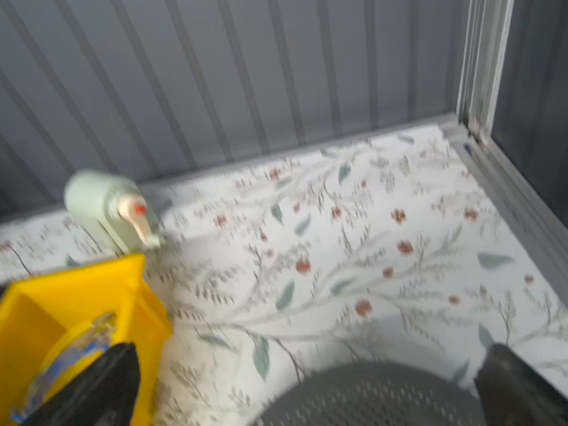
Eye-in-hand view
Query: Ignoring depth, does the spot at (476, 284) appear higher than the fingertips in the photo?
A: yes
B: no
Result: A
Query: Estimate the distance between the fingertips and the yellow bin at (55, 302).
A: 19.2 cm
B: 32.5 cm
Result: B
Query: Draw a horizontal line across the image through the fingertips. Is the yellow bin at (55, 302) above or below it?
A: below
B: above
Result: B
